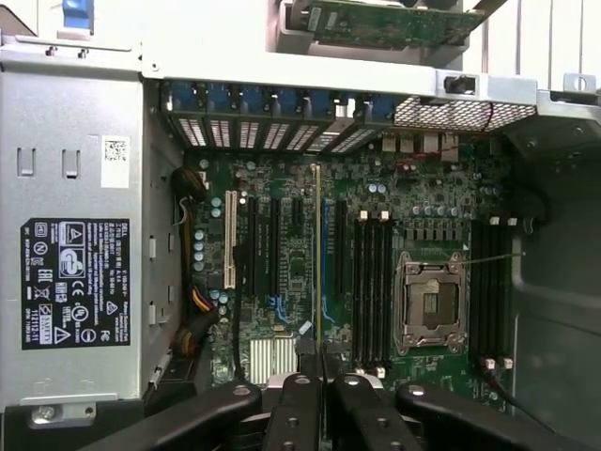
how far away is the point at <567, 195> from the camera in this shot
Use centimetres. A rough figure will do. The point at <567, 195> sits about 32 cm away.
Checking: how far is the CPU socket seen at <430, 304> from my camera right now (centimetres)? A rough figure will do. 37 cm from the camera.
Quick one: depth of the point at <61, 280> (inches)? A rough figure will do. About 7 in.
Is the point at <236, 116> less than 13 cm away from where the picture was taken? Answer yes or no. no
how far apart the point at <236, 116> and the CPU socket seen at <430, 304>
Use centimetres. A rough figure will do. Around 26 cm.
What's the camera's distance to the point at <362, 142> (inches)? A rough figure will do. Somewhere near 12 in.
